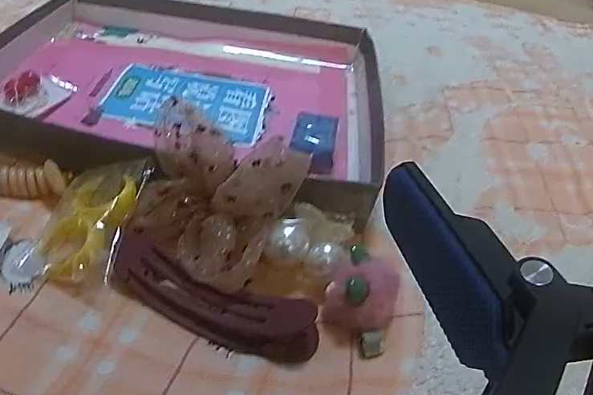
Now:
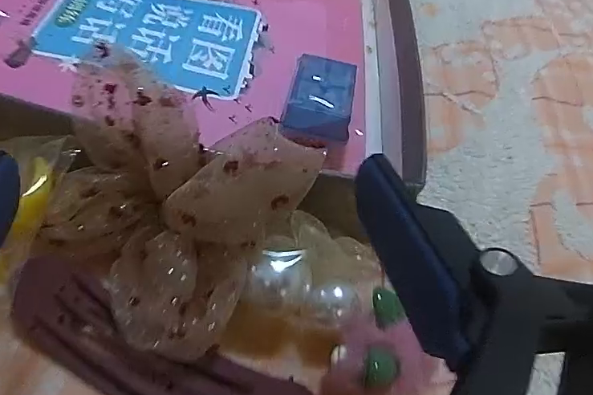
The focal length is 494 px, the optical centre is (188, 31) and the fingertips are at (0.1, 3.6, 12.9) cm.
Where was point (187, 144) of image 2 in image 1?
[227, 159]
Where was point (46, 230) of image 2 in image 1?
[133, 220]
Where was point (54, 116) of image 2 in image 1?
[134, 148]
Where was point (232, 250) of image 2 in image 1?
[258, 220]
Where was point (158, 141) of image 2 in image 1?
[209, 157]
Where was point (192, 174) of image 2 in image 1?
[232, 173]
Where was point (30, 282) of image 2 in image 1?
[123, 253]
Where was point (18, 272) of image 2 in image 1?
[116, 248]
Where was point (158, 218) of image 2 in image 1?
[208, 207]
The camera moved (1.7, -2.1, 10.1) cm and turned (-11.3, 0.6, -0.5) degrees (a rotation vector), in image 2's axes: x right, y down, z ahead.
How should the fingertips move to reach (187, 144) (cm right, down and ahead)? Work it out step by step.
Same point in image 1: (227, 159)
Lens distortion: small
Without the rotation = (227, 159) rotated by (11.3, -0.6, 0.5) degrees = (220, 59)
Shift in y = 59 - 144 = -85 px
Pixels from centre = 59 - 31 = 28 px
Depth = (focal length · move down - pixels from centre · move ahead) / shift = (494 · (-2.1) - 28 · 10.1) / (-85) = (-1037.4 - 282.8) / (-85) = -1320.2 / (-85) = 15.5 cm
Right of the camera = (x - centre x) · depth / focal length = (187 - 188) · 15.5 / 494 = 0.0 cm
Down from the camera = (y - centre y) · depth / focal length = (144 - 31) · 15.5 / 494 = 3.5 cm
From the fingertips = (right, down, depth) - fingertips = (0.0, 3.5, 15.5) - (0.1, 3.6, 12.9) = (-0.1, -0.1, 2.6) cm
Between the fingers? no
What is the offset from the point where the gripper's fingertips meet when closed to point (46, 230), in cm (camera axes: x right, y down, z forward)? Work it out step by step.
Same point in image 1: (133, 220)
Lens distortion: significant, but it mostly cancels in the depth
Without the rotation = (133, 220) rotated by (11.3, -0.6, 0.5) degrees = (130, 115)
Shift in y = 115 - 230 = -115 px
Pixels from centre = 115 - 31 = 84 px
Depth = (focal length · move down - pixels from centre · move ahead) / shift = (494 · (-2.1) - 84 · 10.1) / (-115) = (-1037.4 - 848.4) / (-115) = -1885.8 / (-115) = 16.4 cm
Right of the camera ≈ -5.2 cm
Down from the camera ≈ 7.2 cm
From the fingertips = (right, down, depth) - fingertips = (-5.2, 7.2, 16.4) - (0.1, 3.6, 12.9) = (-5.3, 3.6, 3.5) cm
Between the fingers? no
